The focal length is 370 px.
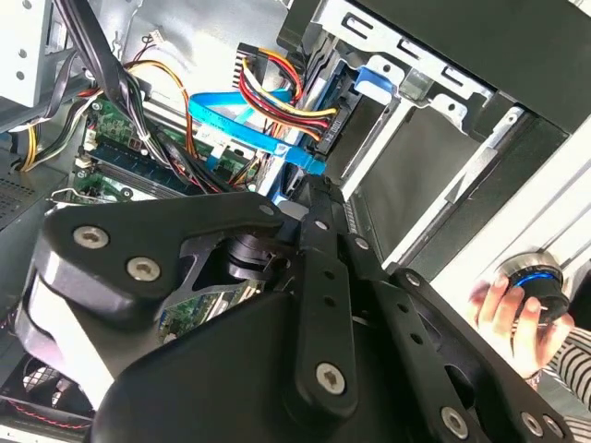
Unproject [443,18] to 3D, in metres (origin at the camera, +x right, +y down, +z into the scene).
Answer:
(0.056, -0.074, 0.134)

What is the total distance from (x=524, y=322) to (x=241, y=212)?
0.385 metres

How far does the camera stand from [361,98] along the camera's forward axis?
17.2 centimetres

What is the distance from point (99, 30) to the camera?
182mm

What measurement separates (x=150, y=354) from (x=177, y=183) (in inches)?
11.27

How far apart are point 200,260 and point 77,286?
0.121 ft

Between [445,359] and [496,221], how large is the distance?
1.093 ft

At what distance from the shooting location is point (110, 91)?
21.9 cm

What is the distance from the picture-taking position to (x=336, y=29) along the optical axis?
14.1 centimetres

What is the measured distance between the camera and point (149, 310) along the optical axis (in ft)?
0.222

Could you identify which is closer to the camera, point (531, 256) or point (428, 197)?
point (428, 197)

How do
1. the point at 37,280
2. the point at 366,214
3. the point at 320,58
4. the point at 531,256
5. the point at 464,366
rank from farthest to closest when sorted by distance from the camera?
the point at 531,256 > the point at 366,214 > the point at 320,58 > the point at 464,366 > the point at 37,280

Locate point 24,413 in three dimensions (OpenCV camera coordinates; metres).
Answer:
(-0.225, 0.162, 0.303)

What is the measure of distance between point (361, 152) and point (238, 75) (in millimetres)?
74

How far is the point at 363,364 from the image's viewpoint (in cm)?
7.9

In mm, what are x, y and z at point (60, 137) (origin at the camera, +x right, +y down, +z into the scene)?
(-206, -73, 320)

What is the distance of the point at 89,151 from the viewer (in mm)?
307

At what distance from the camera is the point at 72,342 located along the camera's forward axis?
65 millimetres

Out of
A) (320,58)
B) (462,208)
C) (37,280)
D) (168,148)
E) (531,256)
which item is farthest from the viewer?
(531,256)

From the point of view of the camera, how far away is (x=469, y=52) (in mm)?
140

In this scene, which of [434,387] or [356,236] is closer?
[434,387]

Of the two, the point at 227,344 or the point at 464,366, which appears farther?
the point at 464,366

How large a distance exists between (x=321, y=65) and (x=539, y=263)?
346 millimetres
